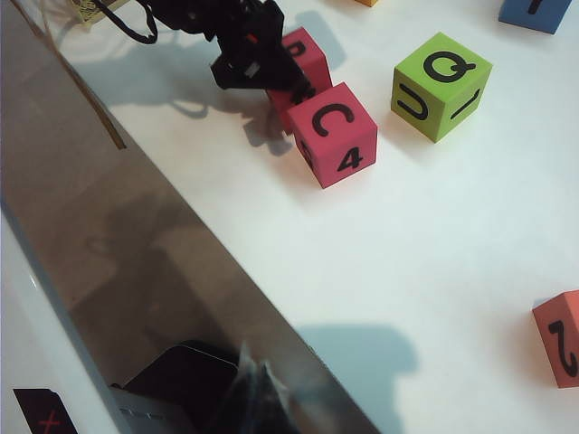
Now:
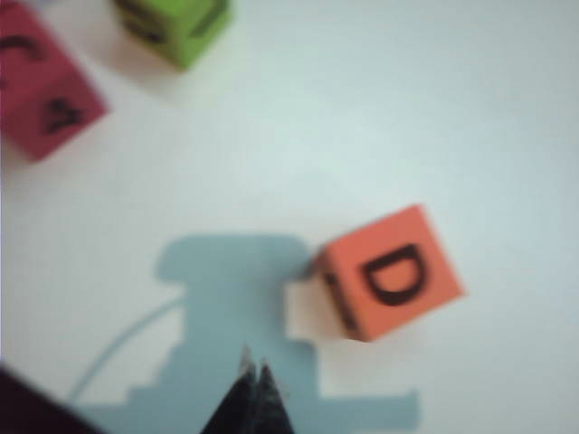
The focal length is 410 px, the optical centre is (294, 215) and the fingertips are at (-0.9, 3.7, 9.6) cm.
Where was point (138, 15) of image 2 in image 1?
[414, 97]
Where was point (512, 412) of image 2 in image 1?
out of view
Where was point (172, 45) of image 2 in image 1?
[434, 122]
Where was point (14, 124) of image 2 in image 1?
[323, 161]
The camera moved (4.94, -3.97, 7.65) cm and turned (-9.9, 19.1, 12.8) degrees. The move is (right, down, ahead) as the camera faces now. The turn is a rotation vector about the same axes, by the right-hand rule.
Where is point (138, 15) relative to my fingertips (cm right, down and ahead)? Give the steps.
In image 1: (414, 97)
Lens distortion: small
Corrected for the turn = (414, 97) rotated by (9.9, -19.1, -12.8) degrees = (240, 11)
Shift in x = 240 − 138 = 102 px
Pixels from centre = 240 − 294 = -54 px
Depth = (focal length × move right − pixels from centre × move ahead) / shift = (410 × 4.94 − (-54) × 7.65) / 102 = (2025.4 − (-413.1)) / 102 = 2438.5 / 102 = 23.9 cm
Right of the camera = (x − centre x) × depth / focal length = (138 − 294) × 23.9 / 410 = -9.1 cm
Down from the camera = (y − centre y) × depth / focal length = (15 − 215) × 23.9 / 410 = -11.7 cm
From the fingertips = (right, down, depth) − fingertips = (-9.1, -11.7, 23.9) − (-0.9, 3.7, 9.6) = (-8.2, -15.4, 14.3) cm
Between the fingers? no
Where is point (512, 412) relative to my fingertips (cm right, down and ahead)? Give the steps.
In image 1: out of view, so can't triangulate
Estimated depth ≈ 23.2 cm
Right of the camera = (x − centre x) × depth / focal length = (512 − 294) × 23.2 / 410 = 12.3 cm
Down from the camera = (y − centre y) × depth / focal length = (412 − 215) × 23.2 / 410 = 11.1 cm
From the fingertips = (right, down, depth) − fingertips = (12.3, 11.1, 23.2) − (-0.9, 3.7, 9.6) = (13.2, 7.4, 13.6) cm
Between the fingers? no
